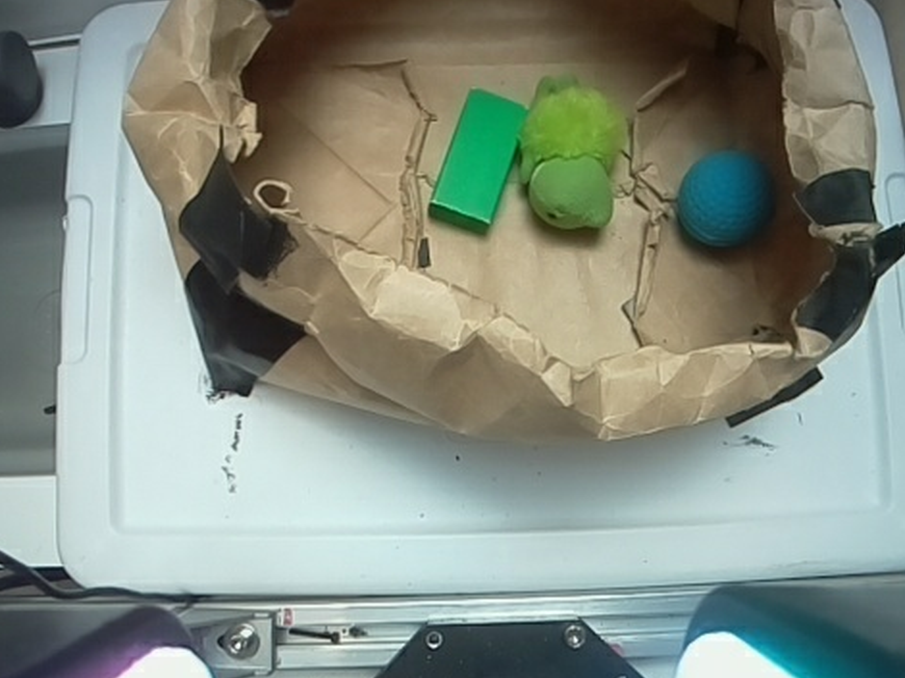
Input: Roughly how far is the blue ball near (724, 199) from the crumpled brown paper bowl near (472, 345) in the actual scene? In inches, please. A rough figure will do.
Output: 6 in.
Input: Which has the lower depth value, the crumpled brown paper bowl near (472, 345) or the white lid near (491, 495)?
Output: The crumpled brown paper bowl.
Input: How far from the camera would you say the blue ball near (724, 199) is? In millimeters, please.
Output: 265 mm.
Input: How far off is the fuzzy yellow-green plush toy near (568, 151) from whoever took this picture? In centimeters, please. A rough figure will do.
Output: 27 cm.
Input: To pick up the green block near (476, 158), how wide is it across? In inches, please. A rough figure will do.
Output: 1 in.
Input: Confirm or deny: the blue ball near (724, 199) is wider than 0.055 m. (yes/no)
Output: No.
